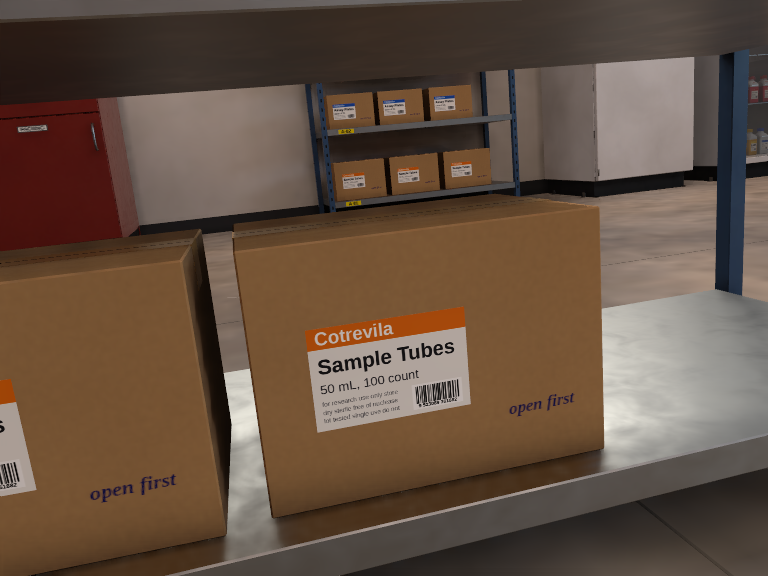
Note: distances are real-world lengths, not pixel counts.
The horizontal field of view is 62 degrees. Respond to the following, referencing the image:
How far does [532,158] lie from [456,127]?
606mm

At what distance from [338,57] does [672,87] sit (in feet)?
12.555

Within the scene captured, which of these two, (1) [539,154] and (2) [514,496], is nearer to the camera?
(2) [514,496]

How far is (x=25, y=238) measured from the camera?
9.972ft

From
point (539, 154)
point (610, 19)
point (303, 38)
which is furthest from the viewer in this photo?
point (539, 154)

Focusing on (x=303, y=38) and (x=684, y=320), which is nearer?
(x=303, y=38)

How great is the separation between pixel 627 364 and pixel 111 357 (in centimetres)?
58.7

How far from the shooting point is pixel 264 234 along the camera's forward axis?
55.5 centimetres

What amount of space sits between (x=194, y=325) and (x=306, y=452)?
13.5 cm

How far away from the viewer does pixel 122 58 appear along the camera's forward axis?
52.3 cm

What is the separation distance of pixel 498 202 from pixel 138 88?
42.7cm

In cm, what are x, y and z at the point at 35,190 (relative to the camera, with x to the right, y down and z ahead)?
(-164.8, -46.1, 301.2)

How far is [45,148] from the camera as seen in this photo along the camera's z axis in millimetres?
2990

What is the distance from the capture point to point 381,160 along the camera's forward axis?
12.288 ft

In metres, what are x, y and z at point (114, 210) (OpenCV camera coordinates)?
(-1.318, -0.379, 3.117)

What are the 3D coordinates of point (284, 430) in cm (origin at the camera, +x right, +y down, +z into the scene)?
(-7.8, 11.2, 50.2)

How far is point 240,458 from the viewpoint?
0.626 metres

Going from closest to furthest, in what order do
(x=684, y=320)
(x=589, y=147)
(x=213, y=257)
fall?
(x=684, y=320), (x=213, y=257), (x=589, y=147)

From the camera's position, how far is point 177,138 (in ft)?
12.603

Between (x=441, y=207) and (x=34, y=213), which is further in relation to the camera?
(x=34, y=213)

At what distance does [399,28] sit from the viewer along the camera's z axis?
0.507 metres

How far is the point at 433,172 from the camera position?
151.25 inches

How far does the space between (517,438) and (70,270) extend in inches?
14.98
